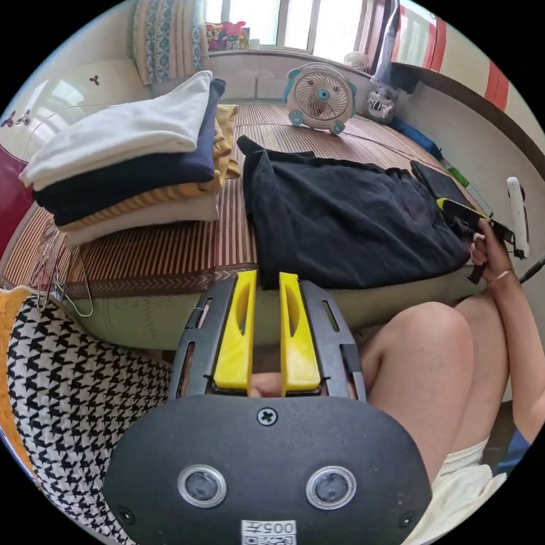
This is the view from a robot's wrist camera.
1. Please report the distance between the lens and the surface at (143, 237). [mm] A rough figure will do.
283
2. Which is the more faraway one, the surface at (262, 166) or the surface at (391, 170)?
surface at (391, 170)
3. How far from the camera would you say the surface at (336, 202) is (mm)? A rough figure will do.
338
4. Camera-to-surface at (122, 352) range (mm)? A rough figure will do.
250
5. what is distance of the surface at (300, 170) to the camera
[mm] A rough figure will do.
383
